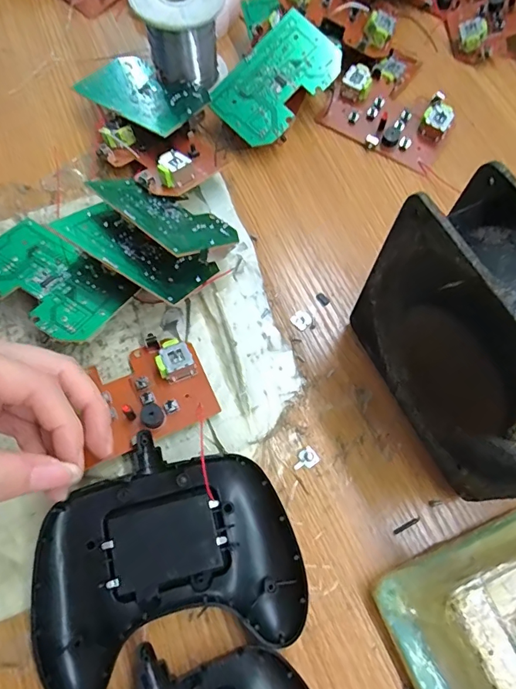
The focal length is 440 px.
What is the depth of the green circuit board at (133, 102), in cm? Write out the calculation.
Endpoints: (73, 85), (208, 101)
Real size ≈ 9.5 cm
Apparent size = √((208 - 73)² + (101 - 85)²) = 136 px
Depth = focal length · real size / apparent size = 440 · 9.5 / 136 = 30.7 cm
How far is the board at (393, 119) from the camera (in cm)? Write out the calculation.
Endpoints: (333, 87), (444, 140)
Real size ≈ 8.9 cm
Apparent size = √((444 - 333)² + (140 - 87)²) = 123 px
Depth = focal length · real size / apparent size = 440 · 8.9 / 123 = 31.8 cm
